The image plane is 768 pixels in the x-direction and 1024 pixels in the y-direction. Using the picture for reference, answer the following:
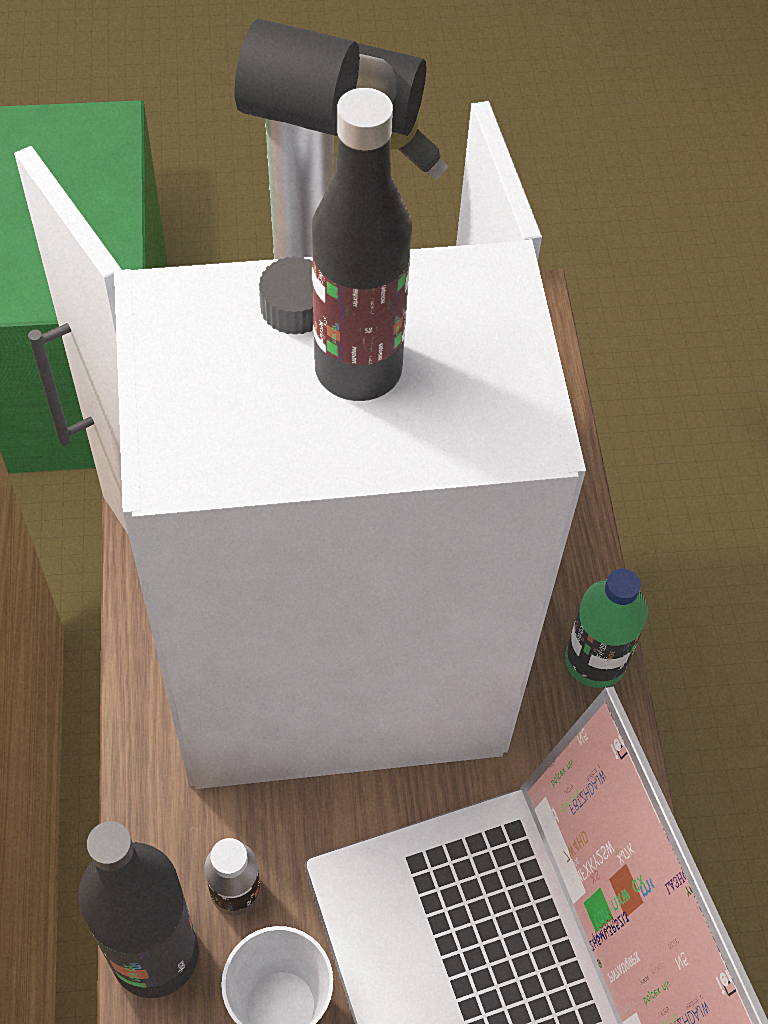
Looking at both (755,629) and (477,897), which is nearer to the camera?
(477,897)

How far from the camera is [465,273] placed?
3.348 ft

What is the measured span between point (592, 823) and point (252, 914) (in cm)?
31.1

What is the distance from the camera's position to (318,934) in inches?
49.69

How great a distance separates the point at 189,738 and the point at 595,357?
1.62 metres

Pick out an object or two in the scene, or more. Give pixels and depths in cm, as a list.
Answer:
- bottle (361,257): 83.9 cm

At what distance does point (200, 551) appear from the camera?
3.139 feet

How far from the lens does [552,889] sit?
50.27 inches

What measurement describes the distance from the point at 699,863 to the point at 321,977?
3.714 ft

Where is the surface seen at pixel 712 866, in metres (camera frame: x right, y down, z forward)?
(0.497, 0.537, 2.174)

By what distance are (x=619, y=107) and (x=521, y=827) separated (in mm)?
2083

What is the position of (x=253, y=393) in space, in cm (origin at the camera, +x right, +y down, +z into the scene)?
(-8.7, -7.9, 96.1)

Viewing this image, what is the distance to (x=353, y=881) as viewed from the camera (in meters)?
1.27

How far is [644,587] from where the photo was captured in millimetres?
2420

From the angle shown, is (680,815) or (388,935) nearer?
(388,935)

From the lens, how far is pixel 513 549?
1008 millimetres

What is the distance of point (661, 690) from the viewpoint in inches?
91.43

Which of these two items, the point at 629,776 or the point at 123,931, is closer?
the point at 123,931
